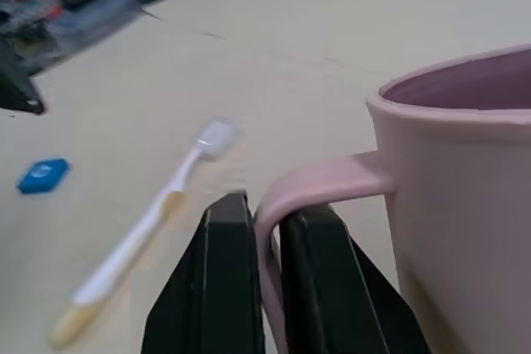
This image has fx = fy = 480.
**Question:** For this image, determine the depth of the slim white toothbrush at column 140, row 236. Not visible? Then just say n/a.
**Answer:** 28.1 cm

